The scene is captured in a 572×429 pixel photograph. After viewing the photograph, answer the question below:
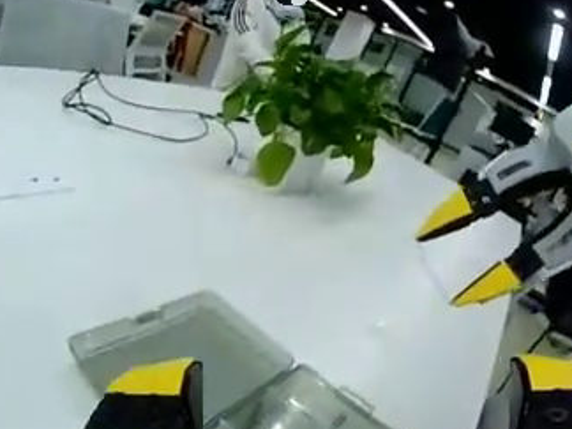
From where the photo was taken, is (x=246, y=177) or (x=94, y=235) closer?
(x=94, y=235)

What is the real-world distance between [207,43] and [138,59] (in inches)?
84.38

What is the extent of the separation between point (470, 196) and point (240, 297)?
285 millimetres

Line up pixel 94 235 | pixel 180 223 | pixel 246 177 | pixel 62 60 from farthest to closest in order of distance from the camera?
pixel 62 60 > pixel 246 177 > pixel 180 223 > pixel 94 235

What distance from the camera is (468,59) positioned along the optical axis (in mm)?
1896

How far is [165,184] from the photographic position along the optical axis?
588mm

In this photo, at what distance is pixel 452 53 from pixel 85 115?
2.024m

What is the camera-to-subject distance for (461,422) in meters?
0.347

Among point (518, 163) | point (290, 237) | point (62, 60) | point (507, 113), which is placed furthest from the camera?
point (507, 113)

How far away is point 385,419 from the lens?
1.084 feet

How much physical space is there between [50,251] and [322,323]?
0.330m

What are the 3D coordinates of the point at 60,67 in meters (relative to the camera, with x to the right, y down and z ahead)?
(-0.689, -0.412, 0.897)

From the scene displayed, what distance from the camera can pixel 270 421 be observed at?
0.291 metres

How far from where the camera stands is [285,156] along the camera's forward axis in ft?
2.207

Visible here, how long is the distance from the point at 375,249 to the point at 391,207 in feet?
0.965

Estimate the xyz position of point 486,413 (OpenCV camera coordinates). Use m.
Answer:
(0.238, 0.257, 0.369)

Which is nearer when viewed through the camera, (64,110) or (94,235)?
(94,235)

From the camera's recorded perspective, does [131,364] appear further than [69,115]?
No

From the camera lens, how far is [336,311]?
0.471 m

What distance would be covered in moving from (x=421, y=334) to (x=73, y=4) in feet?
3.981

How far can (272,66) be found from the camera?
701 millimetres

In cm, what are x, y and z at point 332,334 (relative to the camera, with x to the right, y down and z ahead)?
(5.3, 14.5, 42.9)

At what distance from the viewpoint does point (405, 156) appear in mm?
1756
